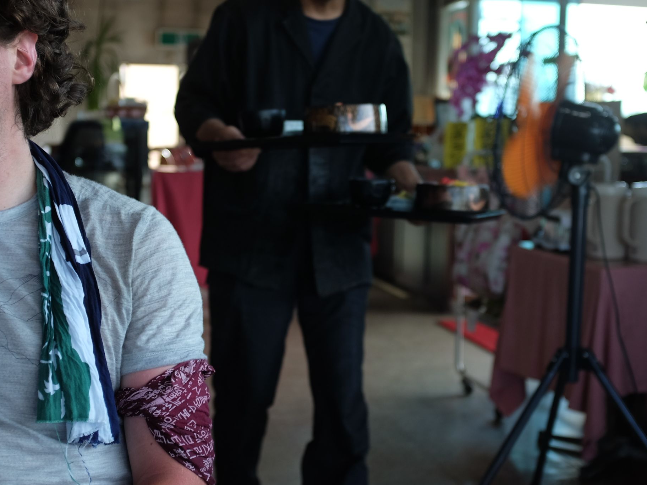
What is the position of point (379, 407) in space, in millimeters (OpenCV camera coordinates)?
(218, 642, 3451)

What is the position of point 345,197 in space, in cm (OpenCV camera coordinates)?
(5, -11, 219)

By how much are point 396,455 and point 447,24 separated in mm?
4115

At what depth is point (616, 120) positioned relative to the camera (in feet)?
6.85

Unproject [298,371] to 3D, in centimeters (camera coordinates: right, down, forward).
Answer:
(-11, 58, 395)

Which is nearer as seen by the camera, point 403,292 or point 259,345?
point 259,345

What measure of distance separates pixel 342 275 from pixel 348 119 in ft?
1.39

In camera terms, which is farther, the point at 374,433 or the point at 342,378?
the point at 374,433

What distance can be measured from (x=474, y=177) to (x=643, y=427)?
141 centimetres

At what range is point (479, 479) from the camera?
2759 millimetres

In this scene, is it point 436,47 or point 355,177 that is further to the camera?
point 436,47

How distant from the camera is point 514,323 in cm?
283

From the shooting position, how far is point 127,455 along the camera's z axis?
3.56 feet

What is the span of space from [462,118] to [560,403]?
1678 mm

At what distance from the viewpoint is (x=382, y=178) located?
2129 millimetres

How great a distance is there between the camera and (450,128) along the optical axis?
15.4ft

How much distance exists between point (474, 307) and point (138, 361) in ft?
7.97

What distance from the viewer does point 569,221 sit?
287 cm

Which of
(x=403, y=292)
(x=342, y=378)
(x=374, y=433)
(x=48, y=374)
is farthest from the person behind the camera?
(x=403, y=292)

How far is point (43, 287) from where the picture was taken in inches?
41.6

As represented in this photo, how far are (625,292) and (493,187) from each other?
641 mm

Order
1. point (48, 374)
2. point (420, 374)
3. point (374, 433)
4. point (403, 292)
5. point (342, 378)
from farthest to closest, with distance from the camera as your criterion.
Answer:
point (403, 292)
point (420, 374)
point (374, 433)
point (342, 378)
point (48, 374)

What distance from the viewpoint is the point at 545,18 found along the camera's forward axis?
5.09 m
